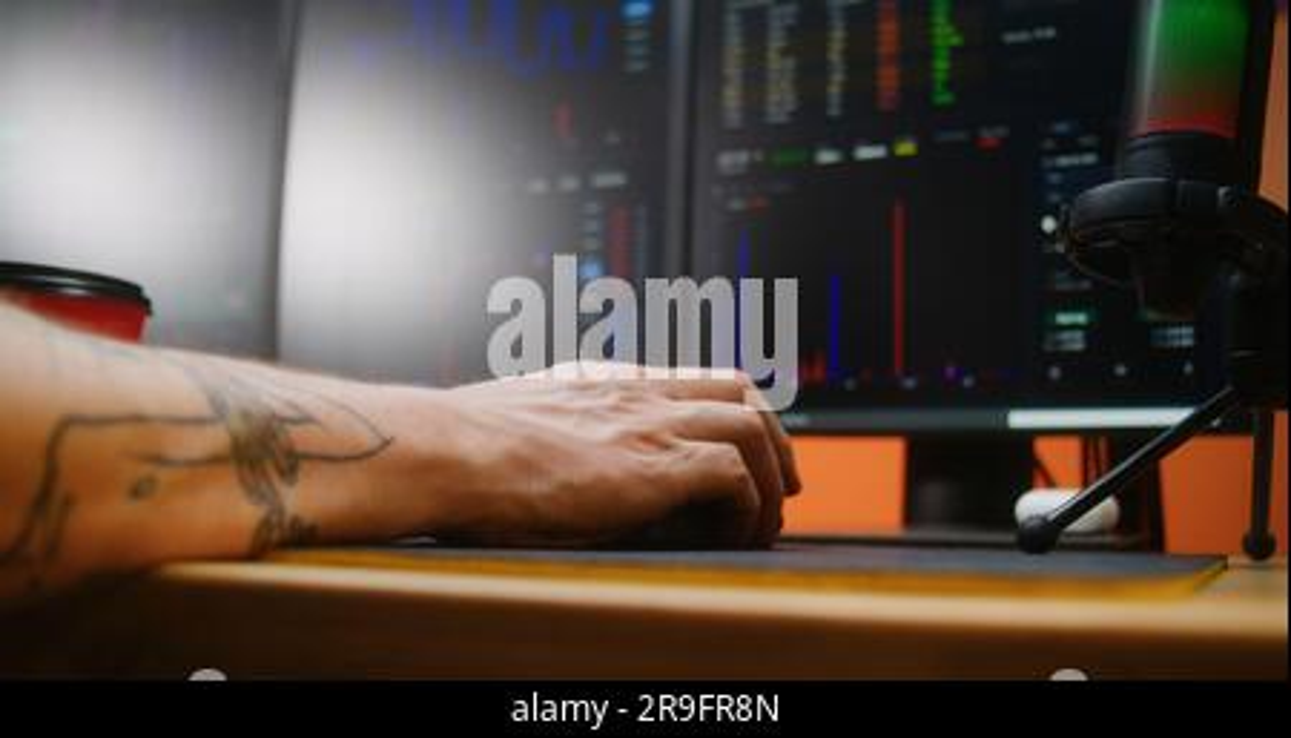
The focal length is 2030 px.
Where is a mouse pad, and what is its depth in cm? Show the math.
Position in the image: (810, 570)
Edge pixels: (302, 552), (1214, 570)
Size in pixels = √((1214 - 302)² + (570 - 552)²) = 912 px
Physical size ≈ 42.0 cm
Depth = focal length · physical size / size in pixels = 2030 · 42.0 / 912 = 93.5 cm
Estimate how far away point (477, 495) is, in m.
1.141
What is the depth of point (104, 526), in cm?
97.5
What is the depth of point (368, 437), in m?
1.115
